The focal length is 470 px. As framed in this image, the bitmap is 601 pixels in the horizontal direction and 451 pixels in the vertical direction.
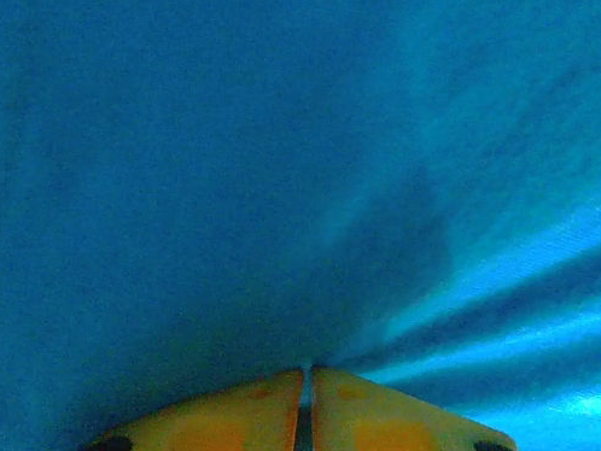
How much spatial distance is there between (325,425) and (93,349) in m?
0.04

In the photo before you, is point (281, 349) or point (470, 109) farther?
point (281, 349)

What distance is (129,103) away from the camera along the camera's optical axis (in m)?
0.06

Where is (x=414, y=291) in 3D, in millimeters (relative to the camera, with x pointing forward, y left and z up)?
(81, -19, -11)

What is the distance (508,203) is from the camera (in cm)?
7.1

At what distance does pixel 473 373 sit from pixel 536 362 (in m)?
0.01

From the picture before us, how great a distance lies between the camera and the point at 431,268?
0.256 ft

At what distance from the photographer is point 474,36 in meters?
0.06

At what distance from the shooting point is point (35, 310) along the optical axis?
0.07m

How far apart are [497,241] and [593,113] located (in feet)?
0.08

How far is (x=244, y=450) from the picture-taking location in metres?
0.06

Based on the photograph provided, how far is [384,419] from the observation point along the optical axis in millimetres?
70

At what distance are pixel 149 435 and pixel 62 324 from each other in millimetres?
23

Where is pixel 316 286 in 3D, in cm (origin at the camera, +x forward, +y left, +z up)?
(7.7, -0.3, -1.0)

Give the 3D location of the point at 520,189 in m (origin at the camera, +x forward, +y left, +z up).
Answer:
(0.070, -0.033, 0.005)

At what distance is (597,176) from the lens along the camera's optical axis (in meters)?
0.07

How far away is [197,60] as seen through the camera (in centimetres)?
5.3

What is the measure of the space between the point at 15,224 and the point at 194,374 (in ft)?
0.13

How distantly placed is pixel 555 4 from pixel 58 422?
94 millimetres

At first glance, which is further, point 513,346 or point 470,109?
point 513,346
